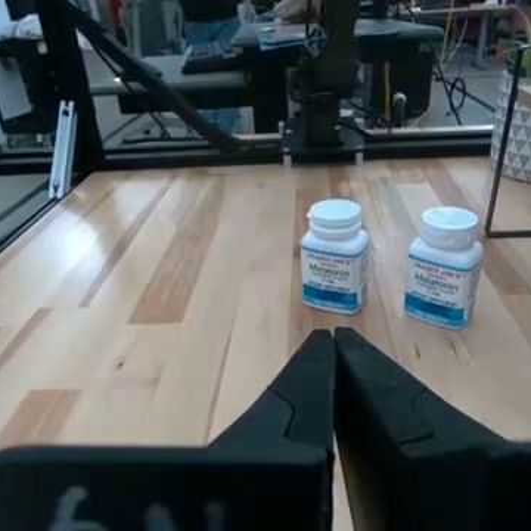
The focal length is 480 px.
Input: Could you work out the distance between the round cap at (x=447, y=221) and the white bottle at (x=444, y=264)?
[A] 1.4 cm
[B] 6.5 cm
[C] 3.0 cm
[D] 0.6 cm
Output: [C]
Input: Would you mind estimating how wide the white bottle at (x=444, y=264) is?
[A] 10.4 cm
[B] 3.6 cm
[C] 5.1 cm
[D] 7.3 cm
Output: [C]
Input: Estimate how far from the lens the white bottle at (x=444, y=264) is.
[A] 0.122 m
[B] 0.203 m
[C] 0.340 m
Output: [C]
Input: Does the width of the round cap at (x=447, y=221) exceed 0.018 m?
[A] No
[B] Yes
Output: [B]
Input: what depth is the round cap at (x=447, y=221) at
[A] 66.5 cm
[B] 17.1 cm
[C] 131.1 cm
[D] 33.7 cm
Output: [D]
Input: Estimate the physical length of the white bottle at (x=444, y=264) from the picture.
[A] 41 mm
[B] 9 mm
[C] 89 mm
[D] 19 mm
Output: [C]
